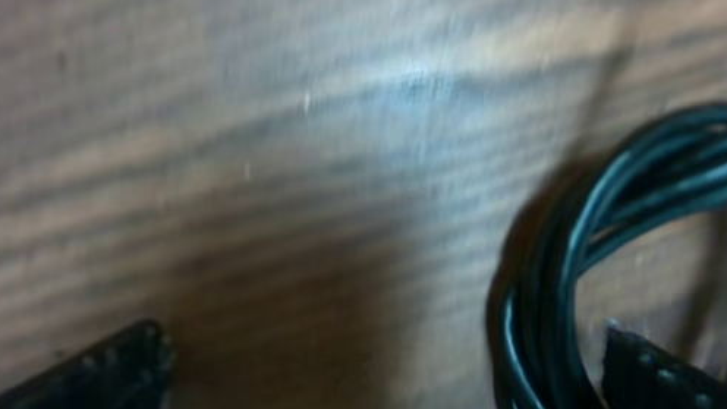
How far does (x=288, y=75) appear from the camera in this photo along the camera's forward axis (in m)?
0.103

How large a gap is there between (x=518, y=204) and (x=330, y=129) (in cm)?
4.5

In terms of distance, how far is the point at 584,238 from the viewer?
9.6cm

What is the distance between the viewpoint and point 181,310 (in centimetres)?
10.2

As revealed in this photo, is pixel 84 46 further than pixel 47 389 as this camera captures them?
Yes

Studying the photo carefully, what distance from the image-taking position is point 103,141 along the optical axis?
0.334ft

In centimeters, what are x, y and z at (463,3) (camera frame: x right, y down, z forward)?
(2.3, -4.6, 10.5)

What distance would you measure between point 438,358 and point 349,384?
0.065 feet

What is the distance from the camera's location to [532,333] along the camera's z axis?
0.329ft

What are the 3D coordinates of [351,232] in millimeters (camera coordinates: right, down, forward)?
(-2, 6, 104)

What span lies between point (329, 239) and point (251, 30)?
4.8 centimetres

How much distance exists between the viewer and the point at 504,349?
0.103 meters

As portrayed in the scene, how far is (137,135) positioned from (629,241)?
108 millimetres

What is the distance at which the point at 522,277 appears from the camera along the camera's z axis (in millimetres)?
103

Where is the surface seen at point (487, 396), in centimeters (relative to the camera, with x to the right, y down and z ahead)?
(2.7, 4.2, 10.5)

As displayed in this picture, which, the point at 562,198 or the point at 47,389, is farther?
the point at 562,198

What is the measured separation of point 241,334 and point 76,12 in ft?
0.250

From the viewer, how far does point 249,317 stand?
103 millimetres

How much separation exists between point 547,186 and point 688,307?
0.143 ft

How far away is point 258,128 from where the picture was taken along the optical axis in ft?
0.338

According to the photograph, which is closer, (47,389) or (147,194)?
(47,389)
